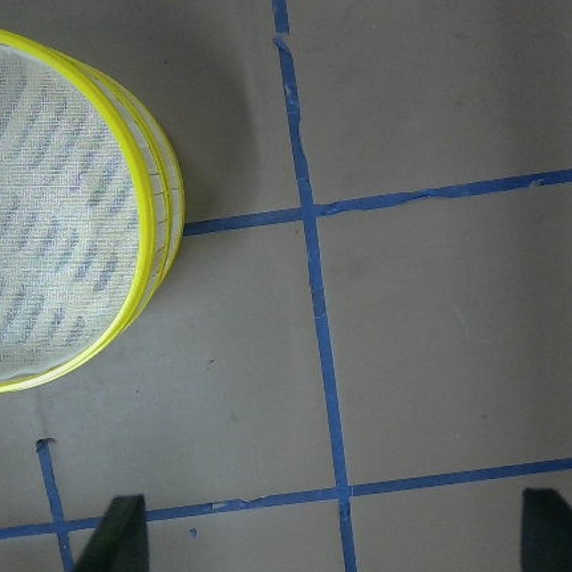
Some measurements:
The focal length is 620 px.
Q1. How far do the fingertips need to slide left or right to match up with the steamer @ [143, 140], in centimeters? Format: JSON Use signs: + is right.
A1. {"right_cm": -10.1}

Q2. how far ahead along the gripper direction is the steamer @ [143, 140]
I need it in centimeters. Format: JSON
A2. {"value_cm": 24.2}

